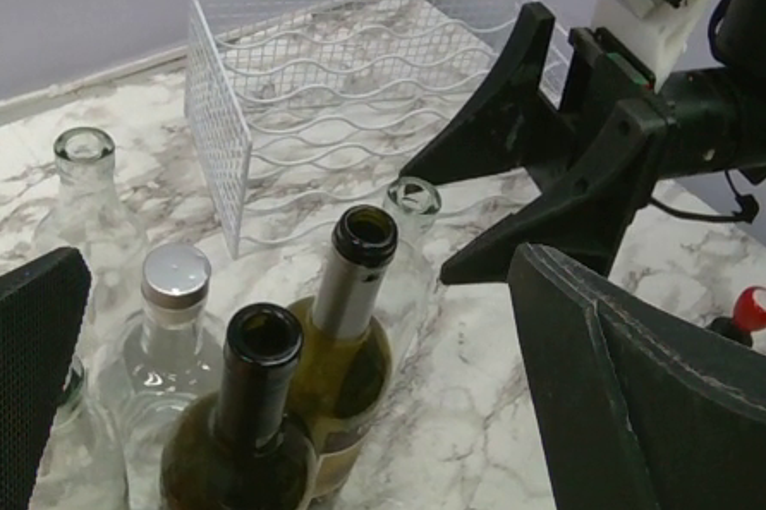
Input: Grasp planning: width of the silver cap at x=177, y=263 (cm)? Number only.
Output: 3.1
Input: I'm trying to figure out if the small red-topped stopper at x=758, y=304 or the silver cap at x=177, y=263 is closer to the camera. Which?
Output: silver cap
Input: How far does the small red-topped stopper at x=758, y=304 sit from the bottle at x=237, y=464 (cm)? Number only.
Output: 52.1
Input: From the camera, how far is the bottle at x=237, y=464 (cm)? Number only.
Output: 32.3
